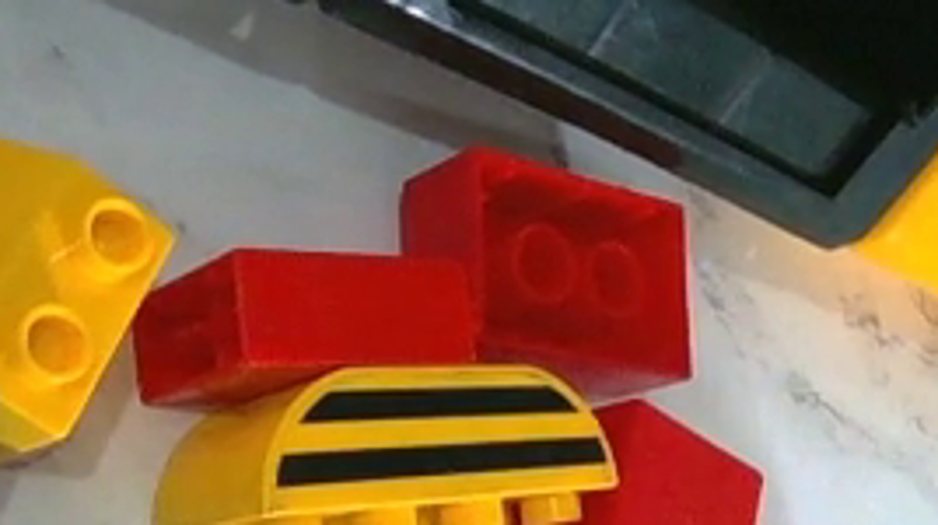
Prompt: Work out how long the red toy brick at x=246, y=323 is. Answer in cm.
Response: 4.7 cm

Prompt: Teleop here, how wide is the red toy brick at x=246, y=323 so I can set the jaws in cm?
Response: 1.7 cm

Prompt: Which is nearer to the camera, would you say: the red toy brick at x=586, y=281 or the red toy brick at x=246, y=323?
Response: The red toy brick at x=246, y=323

